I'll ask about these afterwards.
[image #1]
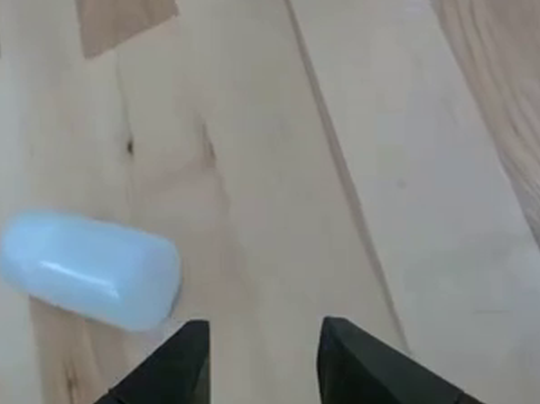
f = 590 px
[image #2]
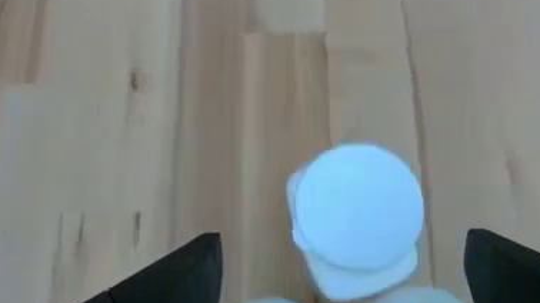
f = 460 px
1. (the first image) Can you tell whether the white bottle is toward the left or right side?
Left
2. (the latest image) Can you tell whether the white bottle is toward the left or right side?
Right
